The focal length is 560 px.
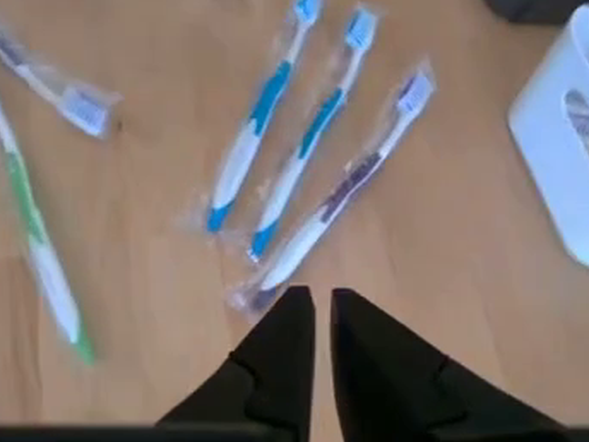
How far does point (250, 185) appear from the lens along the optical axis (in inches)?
12.54

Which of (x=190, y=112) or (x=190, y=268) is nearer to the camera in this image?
(x=190, y=268)

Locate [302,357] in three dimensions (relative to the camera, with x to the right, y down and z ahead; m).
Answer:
(0.001, 0.019, 0.076)

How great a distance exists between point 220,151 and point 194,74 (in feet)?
0.182

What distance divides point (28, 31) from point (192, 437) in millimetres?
359

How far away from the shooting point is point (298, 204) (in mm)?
319

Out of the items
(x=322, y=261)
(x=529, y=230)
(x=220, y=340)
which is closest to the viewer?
(x=220, y=340)

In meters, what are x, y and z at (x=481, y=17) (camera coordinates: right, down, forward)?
(0.133, -0.145, 0.400)

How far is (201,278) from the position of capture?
293 millimetres

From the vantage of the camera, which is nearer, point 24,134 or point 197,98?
point 24,134

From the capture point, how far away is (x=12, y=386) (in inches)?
10.16

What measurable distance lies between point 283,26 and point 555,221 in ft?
0.692

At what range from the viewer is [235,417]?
60 mm

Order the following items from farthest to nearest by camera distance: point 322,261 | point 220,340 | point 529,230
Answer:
point 529,230 > point 322,261 > point 220,340

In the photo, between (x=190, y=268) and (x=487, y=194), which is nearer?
(x=190, y=268)

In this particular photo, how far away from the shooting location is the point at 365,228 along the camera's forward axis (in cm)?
32.1

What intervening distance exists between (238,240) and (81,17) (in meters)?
0.176

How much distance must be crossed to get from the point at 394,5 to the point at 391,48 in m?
0.038

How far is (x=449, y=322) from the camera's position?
309 millimetres

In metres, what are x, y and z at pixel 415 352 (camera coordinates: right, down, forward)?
(0.017, 0.018, 0.079)

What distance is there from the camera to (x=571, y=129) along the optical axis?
1.017 ft

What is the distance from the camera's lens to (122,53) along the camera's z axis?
1.103ft

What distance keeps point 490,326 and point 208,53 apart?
23.4 centimetres
